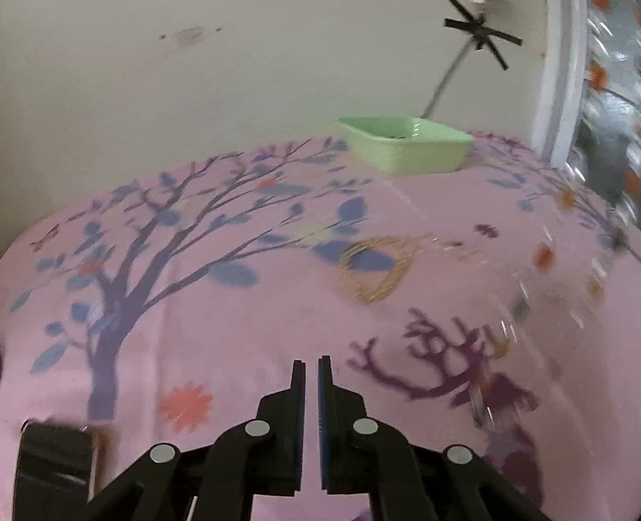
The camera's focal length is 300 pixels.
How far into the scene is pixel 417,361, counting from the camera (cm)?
Around 16.9 cm.

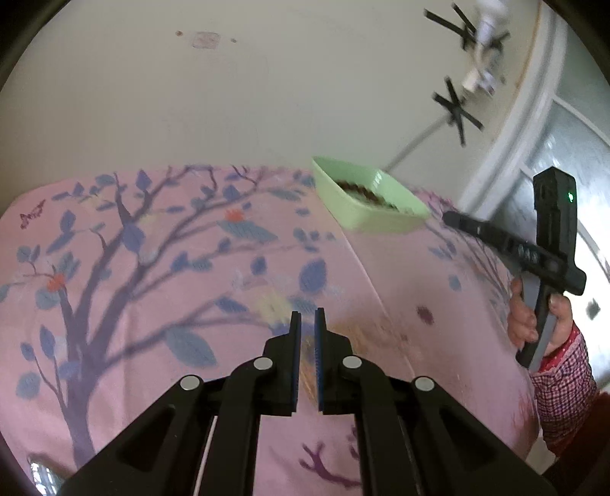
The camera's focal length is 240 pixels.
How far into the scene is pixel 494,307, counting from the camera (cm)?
Around 30.3 cm.

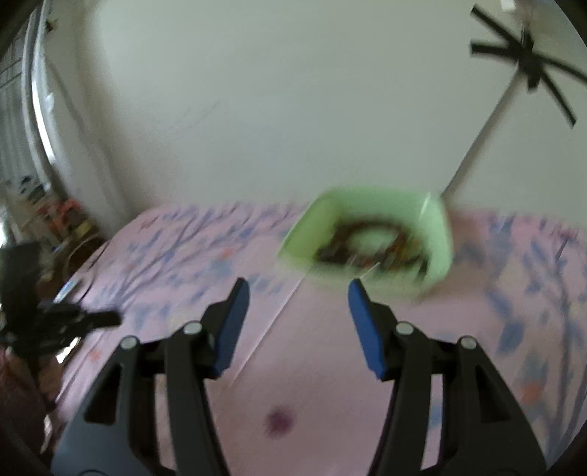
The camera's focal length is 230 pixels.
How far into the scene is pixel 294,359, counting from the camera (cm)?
Around 19.0 cm.

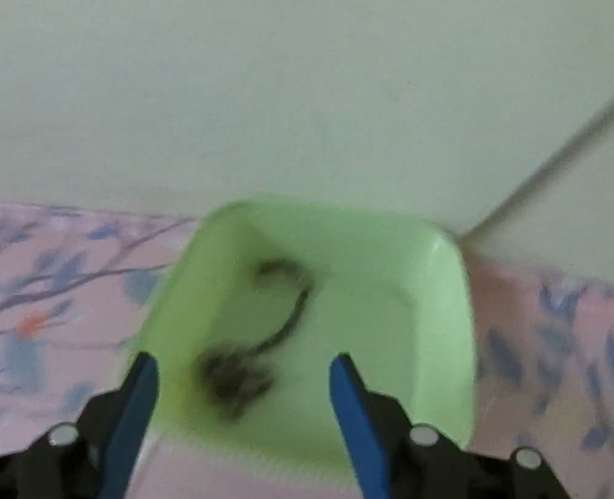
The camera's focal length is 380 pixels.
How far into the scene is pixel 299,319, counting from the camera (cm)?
Around 24.7 cm.

